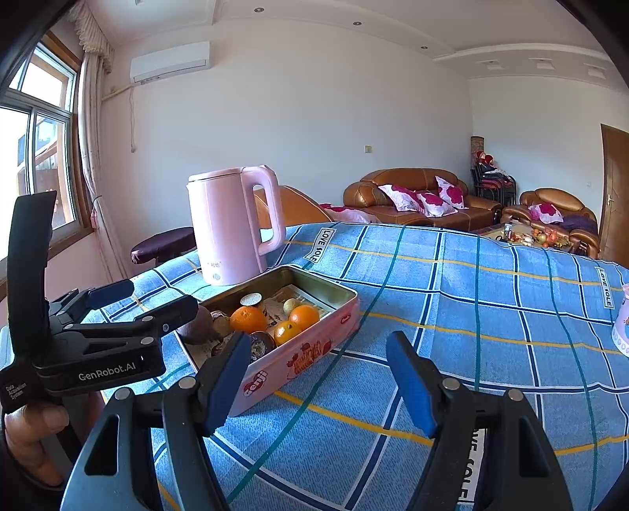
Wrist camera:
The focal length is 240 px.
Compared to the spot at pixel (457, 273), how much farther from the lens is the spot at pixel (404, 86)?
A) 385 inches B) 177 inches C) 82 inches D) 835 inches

C

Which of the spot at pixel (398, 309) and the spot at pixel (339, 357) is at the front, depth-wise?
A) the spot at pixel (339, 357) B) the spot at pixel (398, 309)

A

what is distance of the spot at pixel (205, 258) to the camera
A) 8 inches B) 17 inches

B

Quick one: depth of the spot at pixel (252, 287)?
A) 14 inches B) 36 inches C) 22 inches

A

